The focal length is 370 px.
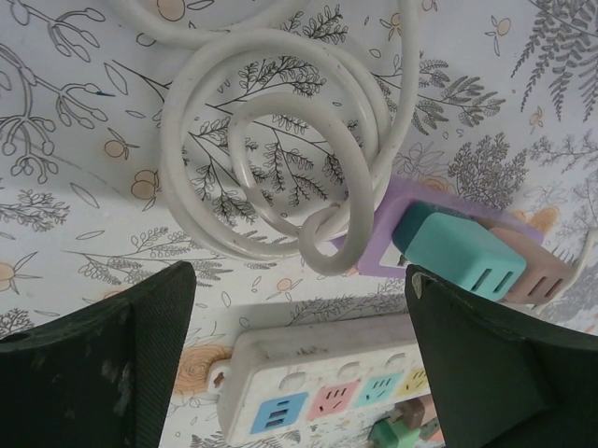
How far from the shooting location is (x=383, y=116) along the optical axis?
158mm

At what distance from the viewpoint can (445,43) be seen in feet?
0.571

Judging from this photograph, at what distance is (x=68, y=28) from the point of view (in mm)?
115

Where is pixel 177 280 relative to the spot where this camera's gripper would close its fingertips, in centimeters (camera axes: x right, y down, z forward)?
(-4.3, 0.1, -2.1)

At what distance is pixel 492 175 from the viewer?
0.244 metres

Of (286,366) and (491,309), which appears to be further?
(286,366)

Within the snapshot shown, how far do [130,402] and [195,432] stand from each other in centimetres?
20.0

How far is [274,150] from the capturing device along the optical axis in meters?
0.168

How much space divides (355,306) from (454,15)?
0.183 m

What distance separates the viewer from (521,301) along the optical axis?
0.182 meters

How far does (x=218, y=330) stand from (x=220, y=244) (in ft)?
0.267

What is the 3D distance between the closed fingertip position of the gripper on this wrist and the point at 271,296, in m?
0.075

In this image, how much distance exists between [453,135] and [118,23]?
0.175m

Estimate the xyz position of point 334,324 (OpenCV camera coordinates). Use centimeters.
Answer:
(2.6, 6.8, 25.0)

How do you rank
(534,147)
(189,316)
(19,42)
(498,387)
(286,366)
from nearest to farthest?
(498,387), (19,42), (189,316), (286,366), (534,147)

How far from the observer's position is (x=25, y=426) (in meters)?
0.063

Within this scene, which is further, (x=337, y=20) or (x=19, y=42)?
(x=337, y=20)

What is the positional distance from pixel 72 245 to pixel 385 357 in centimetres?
20.3

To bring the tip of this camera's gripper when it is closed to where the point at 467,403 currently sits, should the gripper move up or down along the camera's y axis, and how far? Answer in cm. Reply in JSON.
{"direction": "down", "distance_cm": 2.7}

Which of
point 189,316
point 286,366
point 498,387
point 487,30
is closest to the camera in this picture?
point 498,387

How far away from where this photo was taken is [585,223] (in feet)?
1.112

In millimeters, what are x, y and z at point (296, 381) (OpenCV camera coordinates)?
(1, 95, 222)

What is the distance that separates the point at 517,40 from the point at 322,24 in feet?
0.382

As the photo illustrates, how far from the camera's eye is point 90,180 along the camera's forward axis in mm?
142

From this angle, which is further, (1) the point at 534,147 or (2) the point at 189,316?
(1) the point at 534,147

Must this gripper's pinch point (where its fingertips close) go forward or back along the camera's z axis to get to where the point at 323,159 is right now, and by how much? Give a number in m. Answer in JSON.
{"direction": "forward", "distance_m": 0.032}

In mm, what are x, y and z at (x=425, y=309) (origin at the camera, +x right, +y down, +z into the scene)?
(44, 29, 123)
